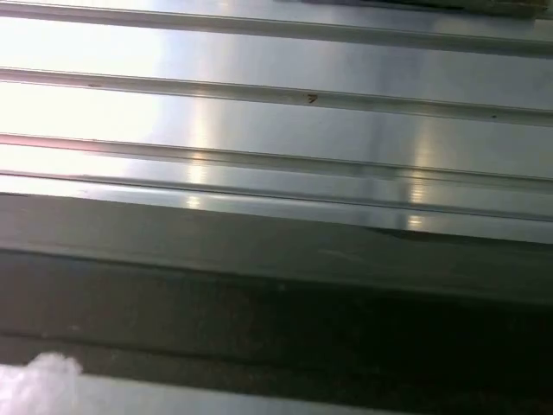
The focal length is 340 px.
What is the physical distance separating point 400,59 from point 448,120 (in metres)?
0.047

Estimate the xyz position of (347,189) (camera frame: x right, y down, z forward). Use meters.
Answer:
(0.045, -0.014, 0.211)

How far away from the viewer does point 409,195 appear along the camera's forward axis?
0.690 ft

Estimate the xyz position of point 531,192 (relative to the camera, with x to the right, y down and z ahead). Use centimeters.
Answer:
(15.7, -1.2, 20.7)

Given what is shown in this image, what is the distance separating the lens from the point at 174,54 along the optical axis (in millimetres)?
201

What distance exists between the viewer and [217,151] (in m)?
0.212

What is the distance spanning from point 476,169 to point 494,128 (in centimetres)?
2.7

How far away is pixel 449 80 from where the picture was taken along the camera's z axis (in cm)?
20.4

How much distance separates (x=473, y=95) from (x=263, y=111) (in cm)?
12.7

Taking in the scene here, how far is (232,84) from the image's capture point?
206 millimetres

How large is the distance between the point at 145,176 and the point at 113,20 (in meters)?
0.094

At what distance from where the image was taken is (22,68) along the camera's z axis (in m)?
0.201

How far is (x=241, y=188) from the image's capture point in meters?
0.213

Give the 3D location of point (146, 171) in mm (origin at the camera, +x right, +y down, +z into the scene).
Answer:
(-79, -25, 211)

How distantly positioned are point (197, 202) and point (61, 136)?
0.092 meters

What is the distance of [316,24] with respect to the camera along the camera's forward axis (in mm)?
203

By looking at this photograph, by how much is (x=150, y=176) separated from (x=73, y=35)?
0.094 meters

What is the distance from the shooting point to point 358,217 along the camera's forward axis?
0.215 m
